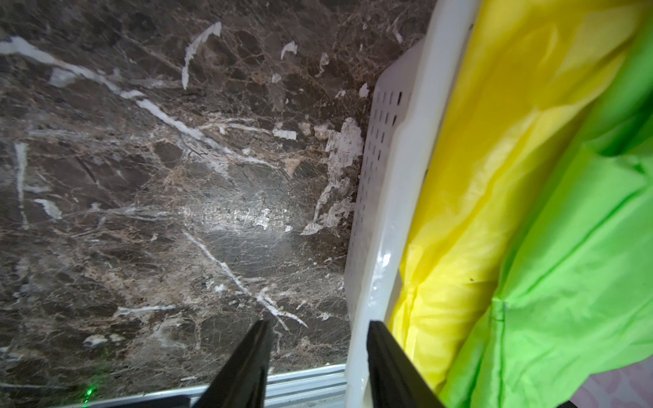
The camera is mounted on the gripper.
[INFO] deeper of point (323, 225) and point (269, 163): Point (323, 225).
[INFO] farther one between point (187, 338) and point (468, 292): Point (187, 338).
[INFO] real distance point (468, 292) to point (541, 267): 40 millimetres.
